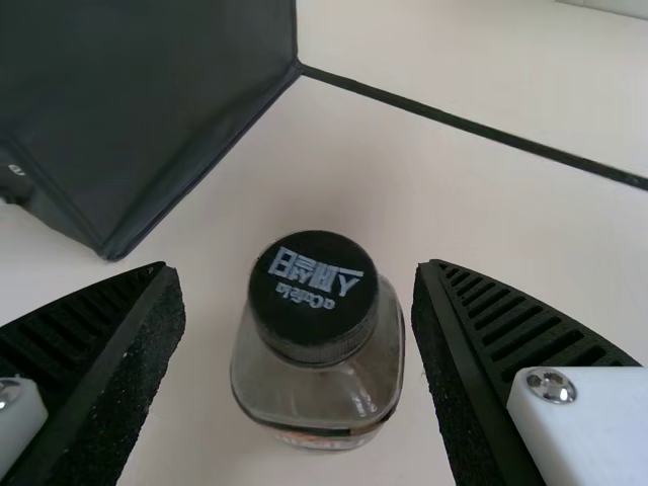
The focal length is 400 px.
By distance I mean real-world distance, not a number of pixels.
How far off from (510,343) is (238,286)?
0.237 m

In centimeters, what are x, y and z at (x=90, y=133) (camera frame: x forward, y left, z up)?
(25.0, 14.9, 6.6)

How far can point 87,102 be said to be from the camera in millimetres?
239

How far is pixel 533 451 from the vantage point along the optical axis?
62mm

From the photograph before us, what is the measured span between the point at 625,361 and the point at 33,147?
0.925 feet

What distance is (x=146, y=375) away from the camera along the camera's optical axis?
0.312ft

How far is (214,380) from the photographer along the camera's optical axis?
0.259 meters

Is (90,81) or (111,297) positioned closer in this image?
(111,297)

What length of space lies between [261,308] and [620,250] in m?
0.317

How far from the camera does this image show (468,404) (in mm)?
74

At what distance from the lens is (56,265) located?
309 mm

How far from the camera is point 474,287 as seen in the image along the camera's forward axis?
0.104 metres

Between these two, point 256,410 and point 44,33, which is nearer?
point 256,410

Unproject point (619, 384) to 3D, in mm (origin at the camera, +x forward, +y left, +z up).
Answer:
(66, -50, -25)

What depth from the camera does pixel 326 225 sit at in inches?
12.79

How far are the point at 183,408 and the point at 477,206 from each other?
27.1cm

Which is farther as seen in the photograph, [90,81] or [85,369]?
[90,81]

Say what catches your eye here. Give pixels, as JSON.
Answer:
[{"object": "coffee bottle", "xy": [316, 392]}]
